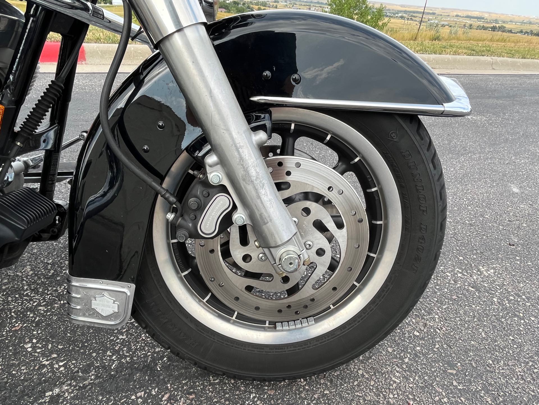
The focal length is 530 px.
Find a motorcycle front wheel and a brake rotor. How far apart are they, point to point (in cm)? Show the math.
Motorcycle front wheel: pixel (342, 233), depth: about 97.0 cm
Brake rotor: pixel (315, 225), depth: about 103.6 cm
Difference in the image plane: about 4.4 cm
Depth difference = 103.6 - 97.0 = 6.6 cm
Straight-line distance = sqrt(difference in the image plane^2 + depth difference^2) = sqrt(4.4^2 + 6.6^2) = 7.9 cm
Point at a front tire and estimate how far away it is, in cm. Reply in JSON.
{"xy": [354, 328], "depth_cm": 100.6}
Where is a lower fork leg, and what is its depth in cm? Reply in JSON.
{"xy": [231, 140], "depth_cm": 78.5}
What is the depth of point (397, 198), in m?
0.942
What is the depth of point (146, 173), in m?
0.876
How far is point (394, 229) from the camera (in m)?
0.960
